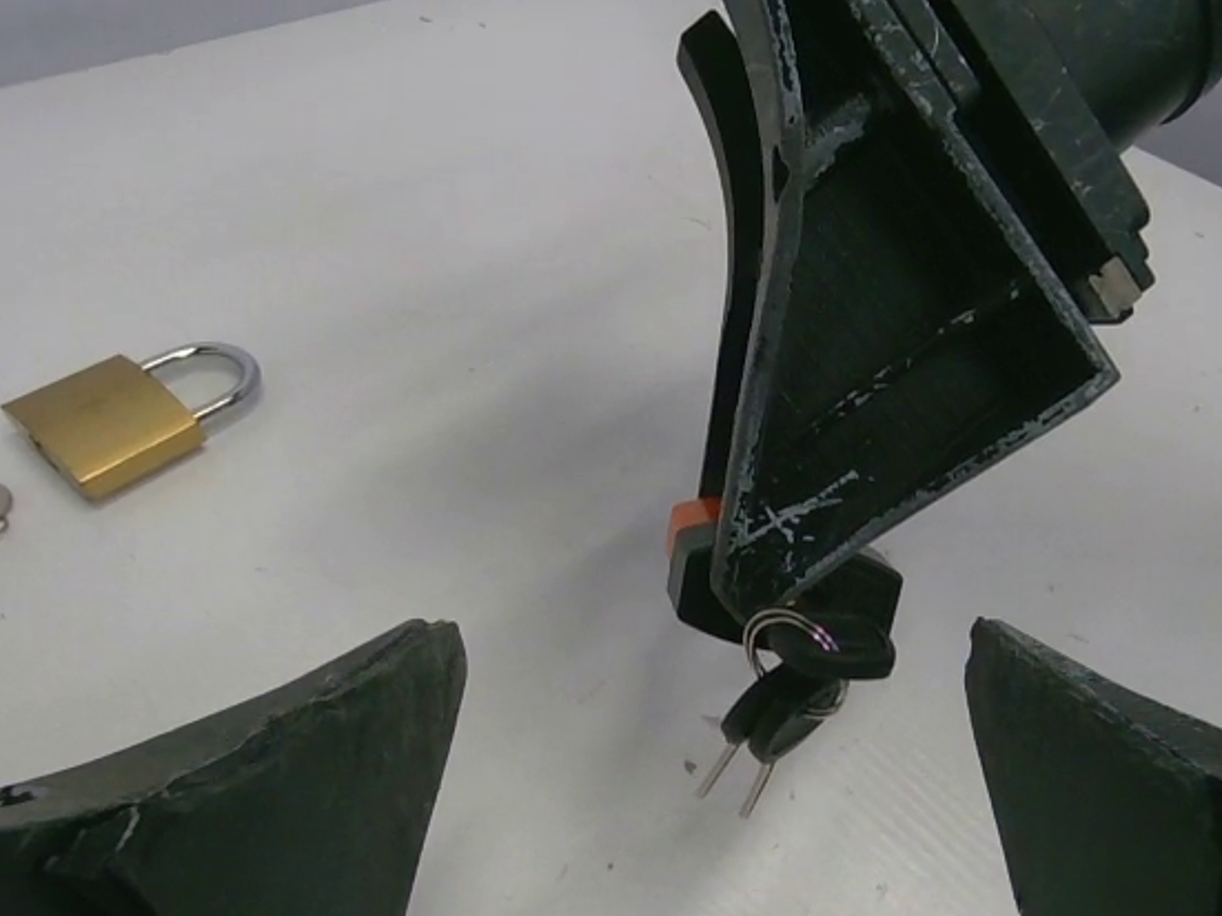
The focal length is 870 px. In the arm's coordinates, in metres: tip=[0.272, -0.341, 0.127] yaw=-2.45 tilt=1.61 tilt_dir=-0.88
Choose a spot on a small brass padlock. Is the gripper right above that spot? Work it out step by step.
Small brass padlock: pixel (109, 422)
Where the gripper would land: (653, 868)
Offset right in the image ~ -0.183 m
Offset up in the image ~ 0.122 m
Image right, in the arm's axes = (cos(yaw), sin(yaw)) = (cos(-2.45), sin(-2.45)) = (-0.770, -0.638)
Image up, in the arm's axes = (-sin(yaw), cos(yaw)) = (0.638, -0.770)
Move = offset right * image right + offset up * image up = -0.183 * (-0.770, -0.638) + 0.122 * (0.638, -0.770) = (0.219, 0.023) m
Goal = tip + move = (0.272, -0.341) + (0.219, 0.023) = (0.491, -0.318) m
Length of the move = sqrt(0.219**2 + 0.023**2) = 0.220 m
Lined up (within 0.02 m)? 0.220 >= 0.02, so no
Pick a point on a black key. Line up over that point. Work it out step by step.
Black key: pixel (852, 648)
Where the gripper would land: (653, 868)
Offset right in the image ~ 0.027 m
Offset up in the image ~ 0.005 m
Image right, in the arm's axes = (cos(yaw), sin(yaw)) = (cos(-2.45), sin(-2.45)) = (-0.770, -0.638)
Image up, in the arm's axes = (-sin(yaw), cos(yaw)) = (0.638, -0.770)
Move = offset right * image right + offset up * image up = 0.027 * (-0.770, -0.638) + 0.005 * (0.638, -0.770) = (-0.018, -0.021) m
Goal = tip + move = (0.272, -0.341) + (-0.018, -0.021) = (0.254, -0.362) m
Length of the move = sqrt((-0.018)**2 + (-0.021)**2) = 0.028 m
Lined up before moving (within 0.02 m)? 0.028 >= 0.02, so no
